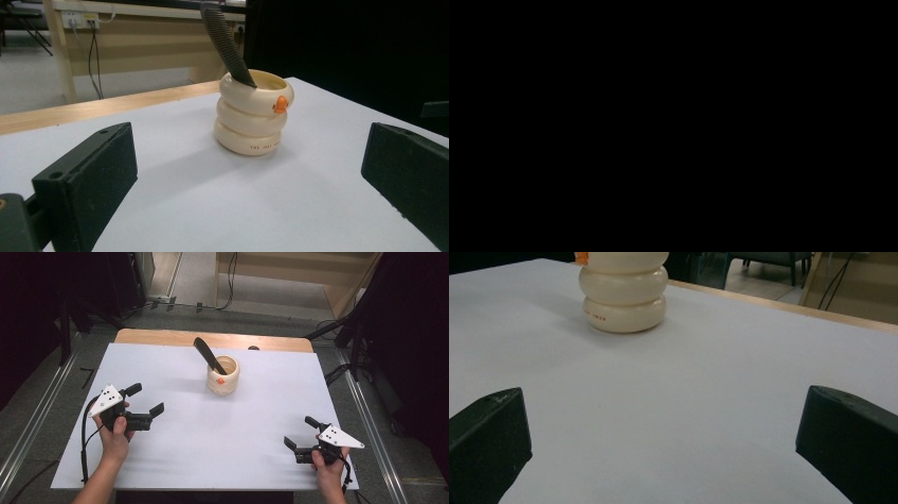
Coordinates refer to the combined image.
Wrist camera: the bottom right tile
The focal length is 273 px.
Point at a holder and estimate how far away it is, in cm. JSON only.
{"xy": [624, 292], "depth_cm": 28.5}
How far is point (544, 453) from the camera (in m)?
0.18
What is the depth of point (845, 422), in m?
0.07
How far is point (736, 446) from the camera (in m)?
0.18
